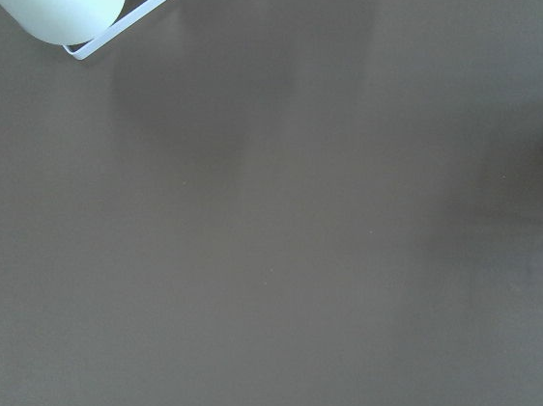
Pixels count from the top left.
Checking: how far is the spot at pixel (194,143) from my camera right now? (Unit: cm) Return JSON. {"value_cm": 36.0}
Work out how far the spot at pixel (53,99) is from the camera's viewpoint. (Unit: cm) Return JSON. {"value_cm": 35.7}
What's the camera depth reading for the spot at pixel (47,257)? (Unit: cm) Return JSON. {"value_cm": 35.7}
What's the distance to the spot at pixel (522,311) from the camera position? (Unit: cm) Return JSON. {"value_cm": 36.7}
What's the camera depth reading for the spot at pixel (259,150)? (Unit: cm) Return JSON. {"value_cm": 36.2}
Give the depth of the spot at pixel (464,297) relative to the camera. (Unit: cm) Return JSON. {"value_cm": 36.6}
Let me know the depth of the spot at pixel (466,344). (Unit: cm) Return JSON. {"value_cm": 36.6}
